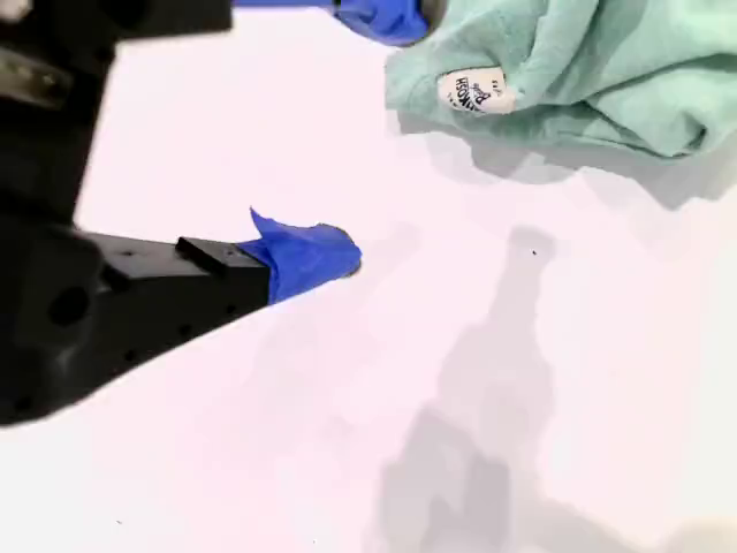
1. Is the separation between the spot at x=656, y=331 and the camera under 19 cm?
Yes.
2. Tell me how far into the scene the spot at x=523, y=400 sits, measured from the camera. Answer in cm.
Somewhere near 15.6 cm.
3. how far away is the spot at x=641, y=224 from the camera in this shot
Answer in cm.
The camera is 14.4 cm from the spot at x=641, y=224.
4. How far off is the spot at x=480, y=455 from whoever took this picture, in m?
The camera is 0.162 m from the spot at x=480, y=455.
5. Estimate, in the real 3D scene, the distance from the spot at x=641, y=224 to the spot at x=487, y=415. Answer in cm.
~8.0 cm
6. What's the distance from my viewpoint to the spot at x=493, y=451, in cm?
Maybe 15.9 cm.
